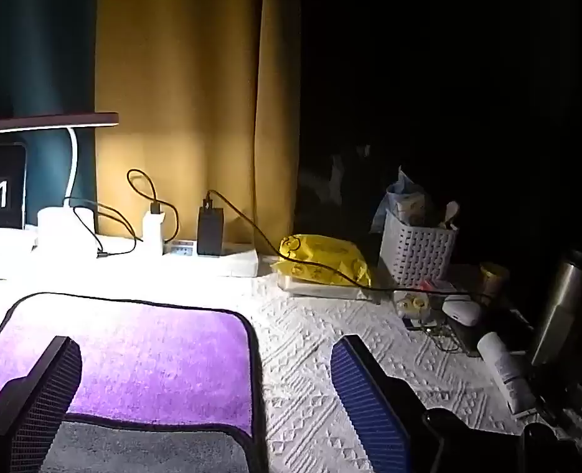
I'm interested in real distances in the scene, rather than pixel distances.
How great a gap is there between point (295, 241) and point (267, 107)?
0.200m

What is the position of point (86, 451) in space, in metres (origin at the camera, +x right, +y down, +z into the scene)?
(-0.152, 0.173, 0.235)

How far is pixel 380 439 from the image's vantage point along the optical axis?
85mm

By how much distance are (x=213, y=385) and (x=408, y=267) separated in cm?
35.2

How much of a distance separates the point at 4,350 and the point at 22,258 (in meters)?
0.195

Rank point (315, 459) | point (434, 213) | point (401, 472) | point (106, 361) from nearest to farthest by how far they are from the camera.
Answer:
point (401, 472) < point (315, 459) < point (106, 361) < point (434, 213)

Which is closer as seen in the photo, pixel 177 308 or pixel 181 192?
pixel 177 308

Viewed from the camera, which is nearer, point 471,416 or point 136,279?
point 471,416

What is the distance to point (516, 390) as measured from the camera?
36.7 cm

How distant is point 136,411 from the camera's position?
0.299 metres

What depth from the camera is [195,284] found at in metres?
0.537

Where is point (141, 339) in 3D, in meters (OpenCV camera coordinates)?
(-0.164, 0.118, 0.397)

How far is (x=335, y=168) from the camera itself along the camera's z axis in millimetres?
628

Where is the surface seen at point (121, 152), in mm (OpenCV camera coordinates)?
(-266, -136, 558)

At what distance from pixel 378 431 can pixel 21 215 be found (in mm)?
635

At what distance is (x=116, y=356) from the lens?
1.176 ft

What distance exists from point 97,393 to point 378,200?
0.529 meters

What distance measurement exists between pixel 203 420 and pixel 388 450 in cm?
27.2

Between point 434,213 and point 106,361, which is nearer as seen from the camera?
point 106,361

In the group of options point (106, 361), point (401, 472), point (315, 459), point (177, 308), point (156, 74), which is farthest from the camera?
point (156, 74)

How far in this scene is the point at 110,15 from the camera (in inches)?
18.02

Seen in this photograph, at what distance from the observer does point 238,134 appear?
564 millimetres

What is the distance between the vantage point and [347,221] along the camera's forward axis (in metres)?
0.667
